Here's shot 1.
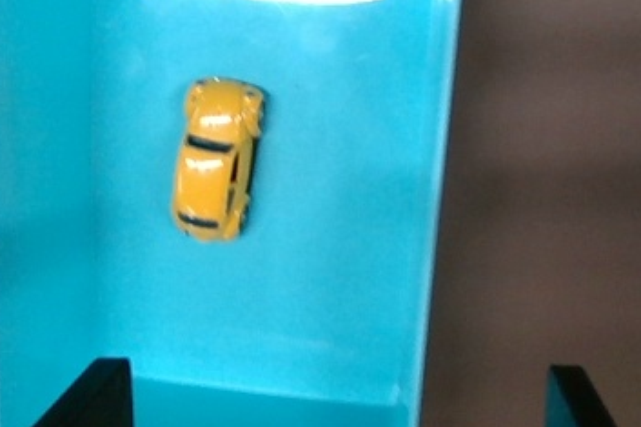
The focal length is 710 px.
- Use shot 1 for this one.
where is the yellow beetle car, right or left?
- left
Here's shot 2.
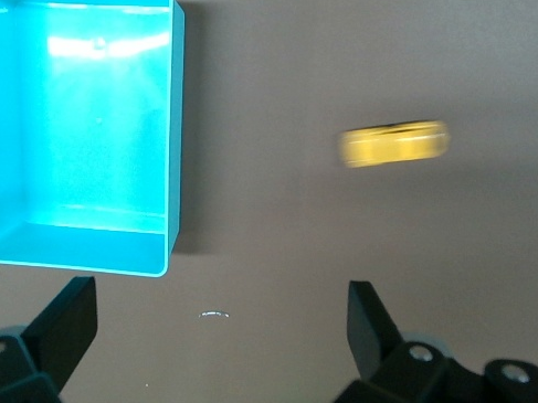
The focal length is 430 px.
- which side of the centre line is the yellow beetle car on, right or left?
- right
